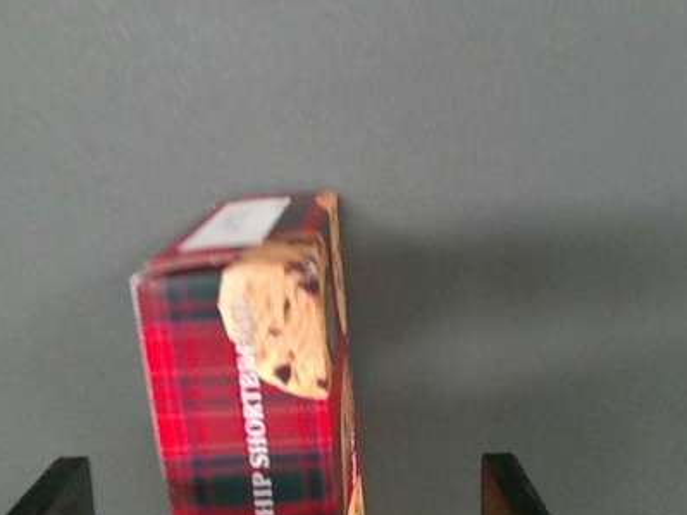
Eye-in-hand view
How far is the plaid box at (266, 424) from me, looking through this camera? 147 mm or so.
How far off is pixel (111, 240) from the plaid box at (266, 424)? The distance is about 110 mm.
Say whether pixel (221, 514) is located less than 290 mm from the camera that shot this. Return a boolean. true
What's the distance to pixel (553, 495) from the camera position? That's 250 mm.
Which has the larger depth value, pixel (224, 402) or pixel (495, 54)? That would be pixel (495, 54).
